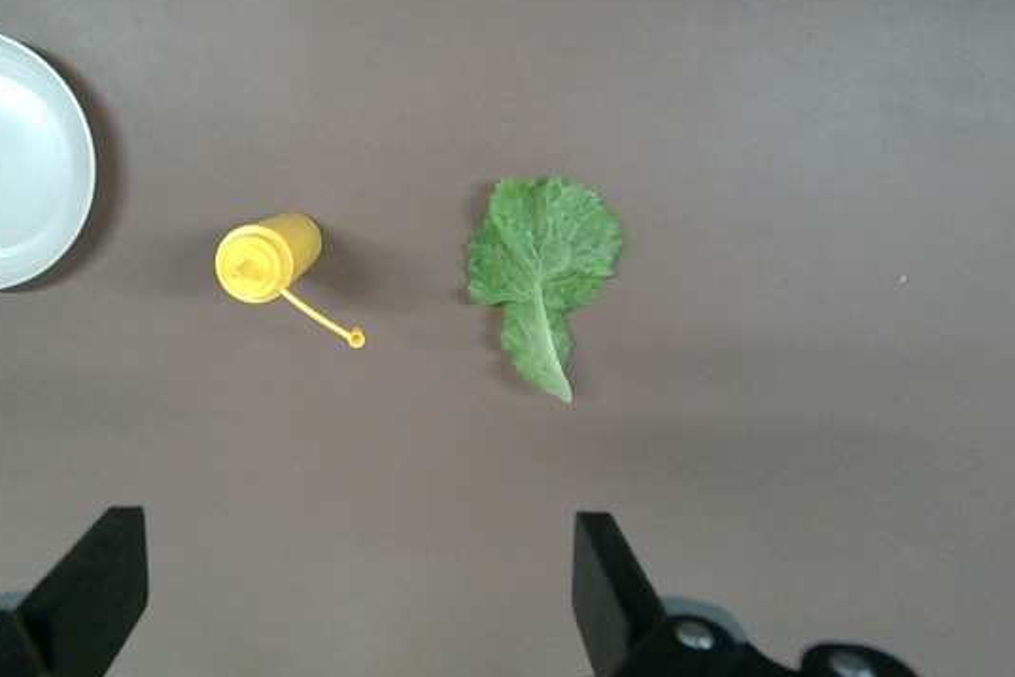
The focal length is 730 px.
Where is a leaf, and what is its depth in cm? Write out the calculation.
Location: (543, 269)
Opposite edges: (509, 355), (567, 181)
Size in pixels = √((567 - 509)² + (355 - 181)²) = 183 px
Real size ≈ 14.2 cm
Distance from the camera = focal length · real size / size in pixels = 730 · 14.2 / 183 = 56.6 cm
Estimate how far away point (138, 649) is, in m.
0.64
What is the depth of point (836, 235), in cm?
57.6
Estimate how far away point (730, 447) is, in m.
0.60
